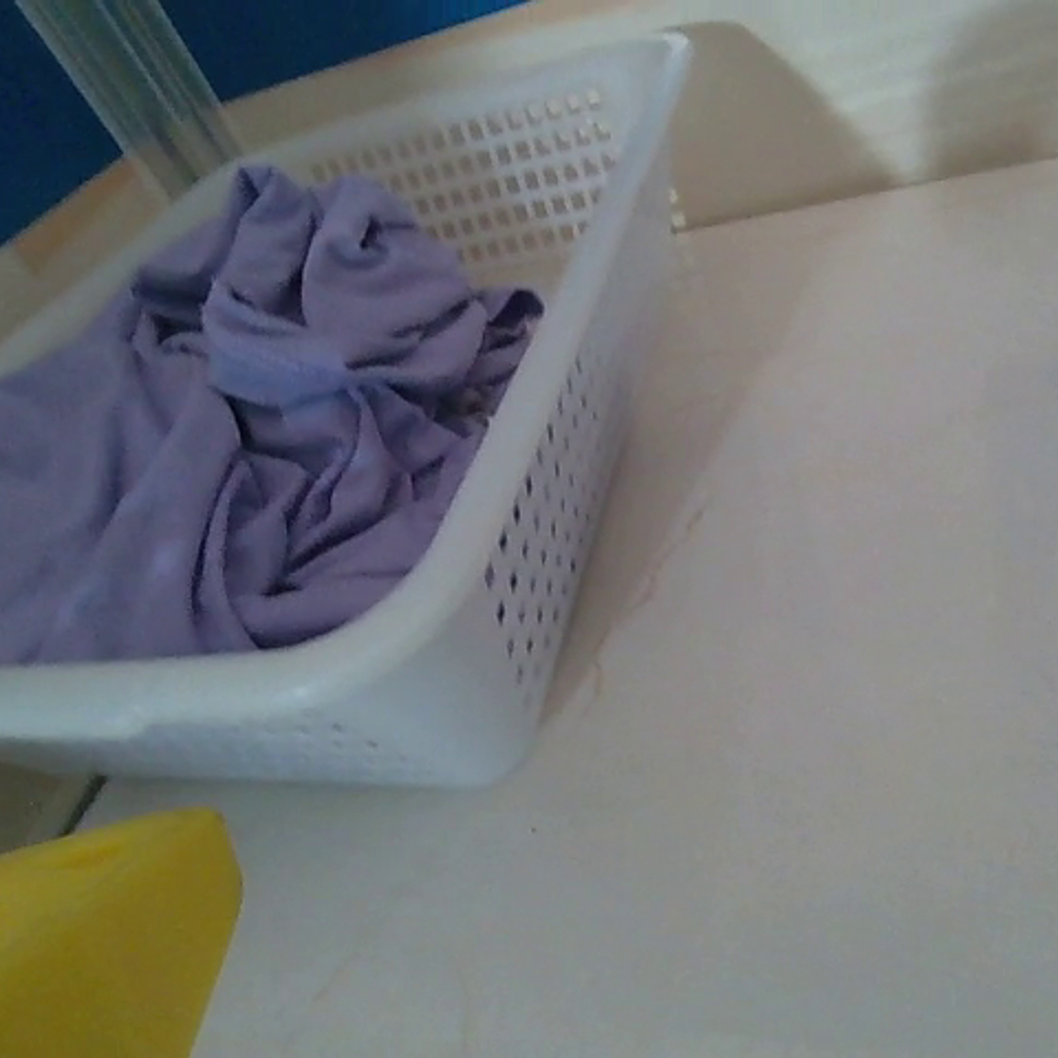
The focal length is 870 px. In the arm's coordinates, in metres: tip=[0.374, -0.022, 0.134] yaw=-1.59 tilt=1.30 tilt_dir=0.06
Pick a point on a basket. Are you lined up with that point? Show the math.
Basket: at (585, 444)
Going straight down, the gripper lands: below the image
Gap right in the image ≈ -0.044 m
Gap up in the image ≈ 0.179 m
Image right, in the arm's axes = (cos(yaw), sin(yaw)) = (cos(-1.59), sin(-1.59)) = (-0.019, -1.000)
Image up, in the arm's axes = (-sin(yaw), cos(yaw)) = (1.000, -0.019)
Move = gap right × image right + gap up × image up = -0.044 × (-0.019, -1.000) + 0.179 × (1.000, -0.019) = (0.180, 0.041) m
New position = tip + move = (0.374, -0.022) + (0.180, 0.041) = (0.554, 0.019) m
Length of the move = √(0.180² + 0.041²) = 0.185 m
Lined up (within 0.02 m)? 0.185 ≥ 0.02, so no
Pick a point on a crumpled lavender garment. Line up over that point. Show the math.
Crumpled lavender garment: at (274, 444)
Going straight down, the gripper lands: below the image
Gap right in the image ≈ -0.154 m
Gap up in the image ≈ 0.197 m
Image right, in the arm's axes = (cos(yaw), sin(yaw)) = (cos(-1.59), sin(-1.59)) = (-0.019, -1.000)
Image up, in the arm's axes = (-sin(yaw), cos(yaw)) = (1.000, -0.019)
Move = gap right × image right + gap up × image up = -0.154 × (-0.019, -1.000) + 0.197 × (1.000, -0.019) = (0.200, 0.150) m
New position = tip + move = (0.374, -0.022) + (0.200, 0.150) = (0.574, 0.128) m
Length of the move = √(0.200² + 0.150²) = 0.250 m
Lined up to begin with (within 0.02 m)? 0.250 ≥ 0.02, so no
